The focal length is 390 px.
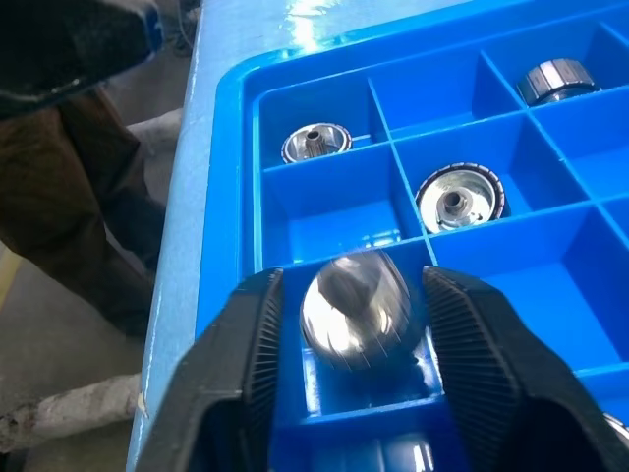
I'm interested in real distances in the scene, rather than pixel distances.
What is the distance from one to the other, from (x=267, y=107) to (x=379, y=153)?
0.06 metres

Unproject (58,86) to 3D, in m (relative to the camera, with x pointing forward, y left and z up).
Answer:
(0.081, 0.053, 0.031)

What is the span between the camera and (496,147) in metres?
0.16

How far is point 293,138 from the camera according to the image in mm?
180

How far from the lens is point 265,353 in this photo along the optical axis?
0.07 m

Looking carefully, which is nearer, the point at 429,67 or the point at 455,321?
the point at 455,321

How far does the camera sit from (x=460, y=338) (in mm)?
76

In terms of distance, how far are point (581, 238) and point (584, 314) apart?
2.6 cm

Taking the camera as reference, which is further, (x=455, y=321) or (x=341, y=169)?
(x=341, y=169)

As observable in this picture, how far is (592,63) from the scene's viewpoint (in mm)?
177

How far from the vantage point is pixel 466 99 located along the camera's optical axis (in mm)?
193

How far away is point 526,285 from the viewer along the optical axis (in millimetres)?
144

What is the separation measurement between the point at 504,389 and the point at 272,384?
39 millimetres

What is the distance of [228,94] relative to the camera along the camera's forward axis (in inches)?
7.02

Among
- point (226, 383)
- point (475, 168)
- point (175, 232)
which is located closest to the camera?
point (226, 383)

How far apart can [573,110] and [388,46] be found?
0.262ft

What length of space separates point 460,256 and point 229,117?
0.11 meters

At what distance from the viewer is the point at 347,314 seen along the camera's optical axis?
10.0 centimetres

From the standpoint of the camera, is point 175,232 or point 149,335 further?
point 175,232

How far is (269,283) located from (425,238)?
0.208ft

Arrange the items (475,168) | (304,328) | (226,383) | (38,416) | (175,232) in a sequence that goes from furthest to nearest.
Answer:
1. (38,416)
2. (175,232)
3. (475,168)
4. (304,328)
5. (226,383)

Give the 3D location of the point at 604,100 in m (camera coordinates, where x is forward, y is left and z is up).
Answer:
(0.150, -0.115, 0.052)

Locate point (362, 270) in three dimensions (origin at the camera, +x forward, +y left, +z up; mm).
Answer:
(105, -14, -10)
